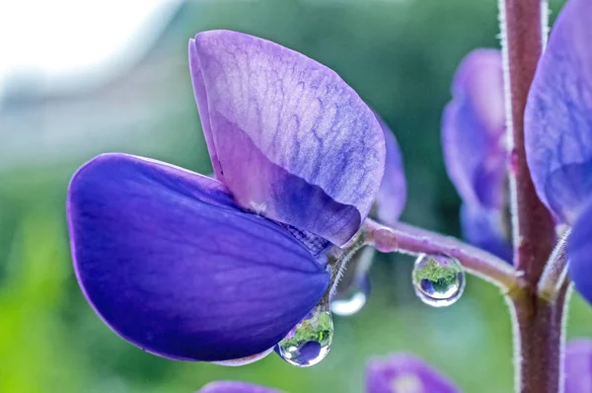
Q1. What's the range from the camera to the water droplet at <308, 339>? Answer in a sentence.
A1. From the viewpoint of this photo, the water droplet at <308, 339> is 7.0cm away.

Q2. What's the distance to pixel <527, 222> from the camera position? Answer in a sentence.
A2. Pixel <527, 222> has a depth from the camera of 7.2cm.

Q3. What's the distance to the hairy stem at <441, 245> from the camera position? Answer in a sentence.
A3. The hairy stem at <441, 245> appears at a camera distance of 7.3cm.

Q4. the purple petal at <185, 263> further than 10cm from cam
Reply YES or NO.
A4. NO

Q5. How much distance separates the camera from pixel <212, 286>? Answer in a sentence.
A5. In camera coordinates, pixel <212, 286> has a depth of 6.4cm.

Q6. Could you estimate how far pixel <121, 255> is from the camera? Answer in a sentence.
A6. Relative to the camera, pixel <121, 255> sits at a depth of 6.3cm.

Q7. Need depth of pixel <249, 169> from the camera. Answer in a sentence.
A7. The depth at pixel <249, 169> is 6.9cm.

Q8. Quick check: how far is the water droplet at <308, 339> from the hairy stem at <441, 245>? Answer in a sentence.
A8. The distance separating the water droplet at <308, 339> and the hairy stem at <441, 245> is roughly 0.9cm.

